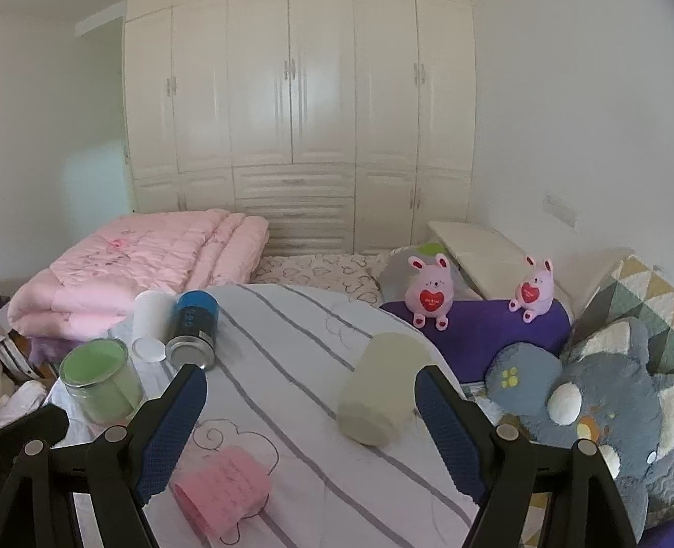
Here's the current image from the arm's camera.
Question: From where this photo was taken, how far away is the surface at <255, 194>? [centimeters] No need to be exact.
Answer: About 196 centimeters from the camera.

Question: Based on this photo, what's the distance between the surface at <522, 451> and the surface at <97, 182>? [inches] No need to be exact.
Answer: It's about 134 inches.

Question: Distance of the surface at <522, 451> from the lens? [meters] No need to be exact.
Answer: Its depth is about 0.06 meters.

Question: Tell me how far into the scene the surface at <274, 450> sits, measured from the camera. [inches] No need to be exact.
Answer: I'd estimate 11 inches.

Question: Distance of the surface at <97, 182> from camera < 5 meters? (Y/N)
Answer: Y.

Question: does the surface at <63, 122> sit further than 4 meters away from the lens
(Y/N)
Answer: N.

